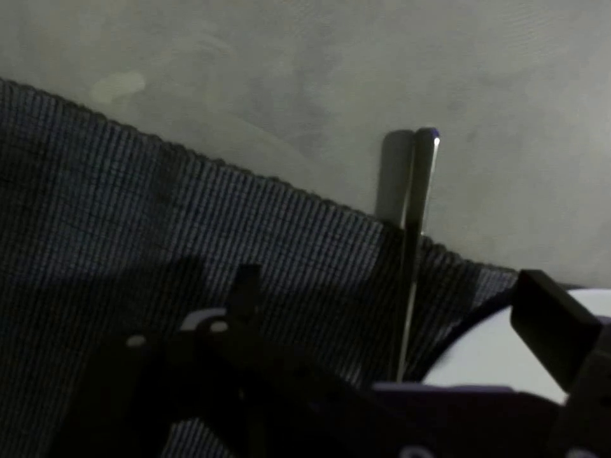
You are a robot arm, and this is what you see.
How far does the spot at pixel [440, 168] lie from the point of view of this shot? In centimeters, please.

18 centimeters.

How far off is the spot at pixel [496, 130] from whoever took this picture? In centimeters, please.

18 centimeters.

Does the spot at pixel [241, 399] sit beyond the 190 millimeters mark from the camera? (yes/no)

No.

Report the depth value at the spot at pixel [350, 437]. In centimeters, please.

7 centimeters.

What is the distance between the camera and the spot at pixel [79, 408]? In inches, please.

3 inches.

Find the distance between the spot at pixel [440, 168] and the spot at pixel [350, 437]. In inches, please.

5 inches.

